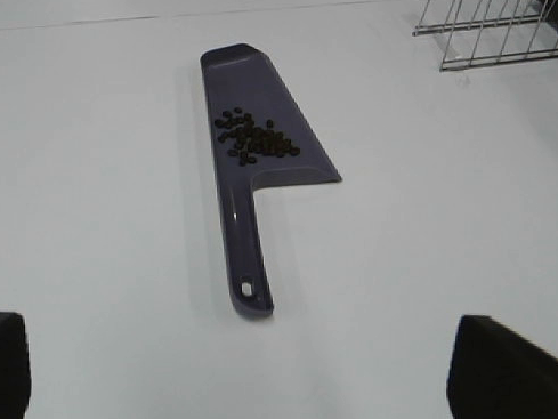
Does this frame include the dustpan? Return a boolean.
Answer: True
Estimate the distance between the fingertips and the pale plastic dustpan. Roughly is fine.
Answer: I don't see any pale plastic dustpan in this image.
